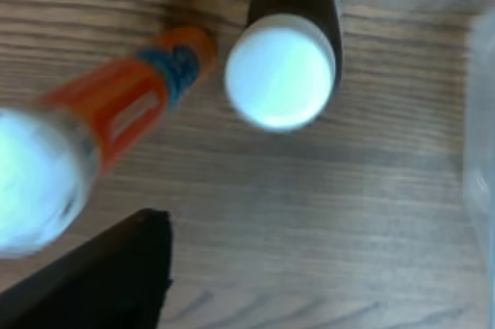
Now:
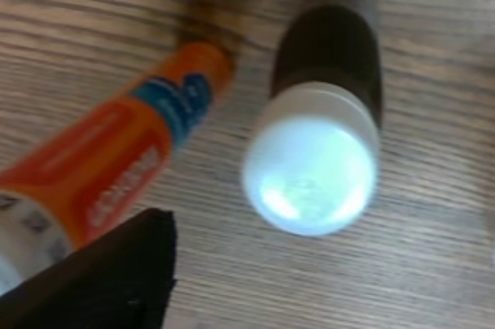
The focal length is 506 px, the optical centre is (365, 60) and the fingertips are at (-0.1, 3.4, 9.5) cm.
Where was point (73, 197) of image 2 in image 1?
[95, 113]
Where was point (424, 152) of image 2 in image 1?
[391, 106]
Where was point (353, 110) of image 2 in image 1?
[313, 31]
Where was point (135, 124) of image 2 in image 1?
[136, 74]
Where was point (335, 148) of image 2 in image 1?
[300, 54]
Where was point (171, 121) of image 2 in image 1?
[165, 78]
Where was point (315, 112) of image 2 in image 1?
[281, 27]
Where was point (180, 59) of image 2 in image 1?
[168, 37]
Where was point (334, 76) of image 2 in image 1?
[297, 10]
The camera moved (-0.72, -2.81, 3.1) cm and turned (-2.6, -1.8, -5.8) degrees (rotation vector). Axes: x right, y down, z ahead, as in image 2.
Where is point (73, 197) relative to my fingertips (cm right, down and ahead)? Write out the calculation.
In image 1: (95, 113)
Lens distortion: small
With the camera's turn undone = (95, 113) rotated by (2.6, 1.8, 5.8) degrees = (113, 63)
Shift in y = 63 - 197 = -134 px
Pixels from centre = 63 - 60 = 3 px
Depth = (focal length × move down - pixels from centre × move ahead) / shift = (506 × (-2.81) - 3 × 3.1) / (-134) = (-1421.86 - 9.3) / (-134) = -1431.16 / (-134) = 10.7 cm
Right of the camera = (x - centre x) × depth / focal length = (73 - 365) × 10.7 / 506 = -6.2 cm
Down from the camera = (y - centre y) × depth / focal length = (197 - 60) × 10.7 / 506 = 2.9 cm
From the fingertips = (right, down, depth) - fingertips = (-6.2, 2.9, 10.7) - (-0.1, 3.4, 9.5) = (-6.1, -0.5, 1.2) cm
Between the fingers? no
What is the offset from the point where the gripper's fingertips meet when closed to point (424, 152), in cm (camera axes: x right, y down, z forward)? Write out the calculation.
In image 1: (391, 106)
Lens distortion: small
With the camera's turn undone = (391, 106) rotated by (2.6, 1.8, 5.8) degrees = (403, 86)
Shift in y = 86 - 152 = -66 px
Pixels from centre = 86 - 60 = 26 px
Depth = (focal length × move down - pixels from centre × move ahead) / shift = (506 × (-2.81) - 26 × 3.1) / (-66) = (-1421.86 - 80.6) / (-66) = -1502.46 / (-66) = 22.8 cm
Right of the camera = (x - centre x) × depth / focal length = (424 - 365) × 22.8 / 506 = 2.7 cm
Down from the camera = (y - centre y) × depth / focal length = (152 - 60) × 22.8 / 506 = 4.1 cm
From the fingertips = (right, down, depth) - fingertips = (2.7, 4.1, 22.8) - (-0.1, 3.4, 9.5) = (2.8, 0.7, 13.3) cm
Between the fingers? no
